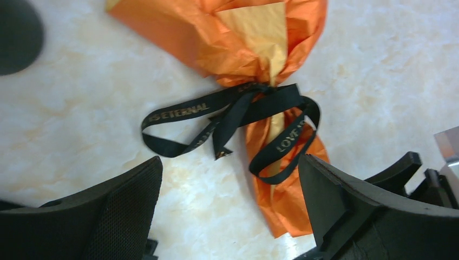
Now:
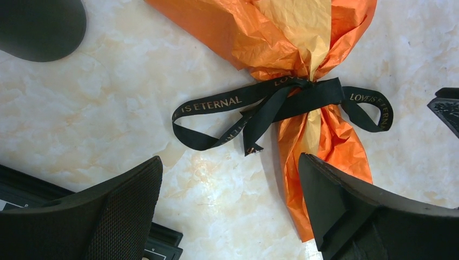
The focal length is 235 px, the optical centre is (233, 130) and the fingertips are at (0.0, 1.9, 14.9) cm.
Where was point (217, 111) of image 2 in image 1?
[185, 119]
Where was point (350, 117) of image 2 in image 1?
[310, 119]
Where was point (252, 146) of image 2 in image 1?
[221, 150]
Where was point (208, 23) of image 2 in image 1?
[171, 34]
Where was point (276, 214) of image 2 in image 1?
[249, 213]
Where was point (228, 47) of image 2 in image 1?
[192, 56]
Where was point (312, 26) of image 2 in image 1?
[269, 35]
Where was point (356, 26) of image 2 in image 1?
[310, 36]
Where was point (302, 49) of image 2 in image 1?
[262, 57]
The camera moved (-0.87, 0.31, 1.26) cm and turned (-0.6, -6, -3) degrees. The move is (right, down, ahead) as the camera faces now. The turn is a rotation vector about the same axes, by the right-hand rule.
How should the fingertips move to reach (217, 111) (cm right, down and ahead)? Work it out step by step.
Same point in image 1: (185, 119)
Lens distortion: small
Without the rotation = (185, 119) rotated by (0.6, 6, 3) degrees = (211, 115)
Parallax in x = 211 - 217 = -6 px, too small to triangulate
Depth ≈ 29.3 cm
Right of the camera = (x - centre x) * depth / focal length = (217 - 233) * 29.3 / 235 = -2.0 cm
Down from the camera = (y - centre y) * depth / focal length = (111 - 130) * 29.3 / 235 = -2.4 cm
Offset = (right, down, depth) - fingertips = (-2.0, -2.4, 29.3) - (0.0, 1.9, 14.9) = (-2.0, -4.3, 14.4) cm
Is that point where the fingertips would close? no
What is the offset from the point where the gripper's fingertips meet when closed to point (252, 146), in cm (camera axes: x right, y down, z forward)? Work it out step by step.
Same point in image 1: (221, 150)
Lens distortion: small
Without the rotation = (221, 150) rotated by (0.6, 6, 3) degrees = (245, 148)
Parallax in x = 245 - 252 = -7 px, too small to triangulate
Depth ≈ 32.7 cm
Right of the camera = (x - centre x) * depth / focal length = (252 - 233) * 32.7 / 235 = 2.6 cm
Down from the camera = (y - centre y) * depth / focal length = (146 - 130) * 32.7 / 235 = 2.2 cm
Offset = (right, down, depth) - fingertips = (2.6, 2.2, 32.7) - (0.0, 1.9, 14.9) = (2.6, 0.3, 17.8) cm
Is that point where the fingertips would close? no
